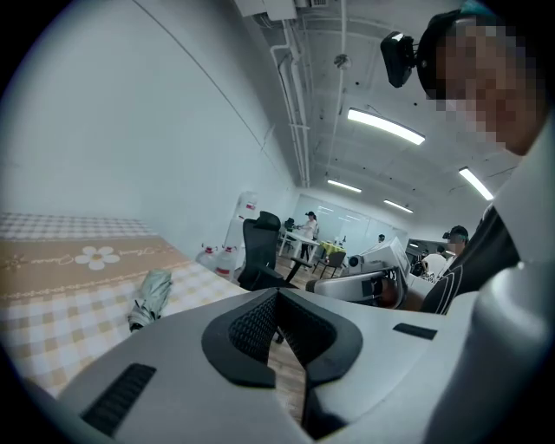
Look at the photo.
Tell me the distance from the camera to the spot at pixel (175, 212).
1) 1027.0 cm
2) 105.9 cm
3) 481.6 cm
4) 225.9 cm
2
Tell me the distance from the camera to the spot at pixel (218, 212).
1) 1295.8 cm
2) 167.4 cm
3) 655.1 cm
4) 331.2 cm
2
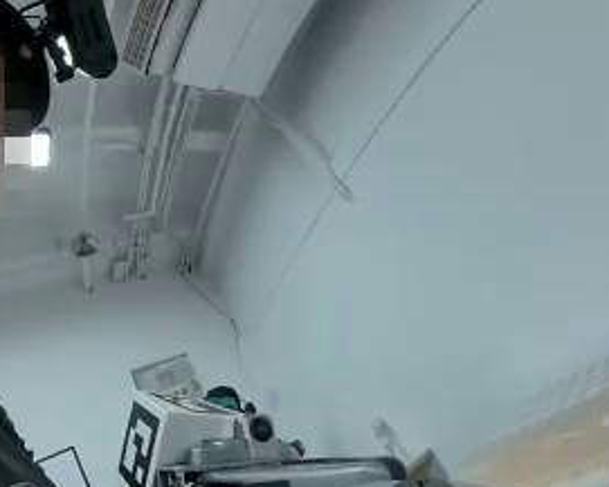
Tell me the distance from the camera to the spot at pixel (311, 140).
1) 328.6 cm
2) 124.4 cm
3) 76.5 cm
4) 202.2 cm
4
Tell me the distance from the camera to the spot at pixel (398, 180).
1) 88.6 cm
2) 153.2 cm
3) 264.8 cm
4) 457.9 cm
2
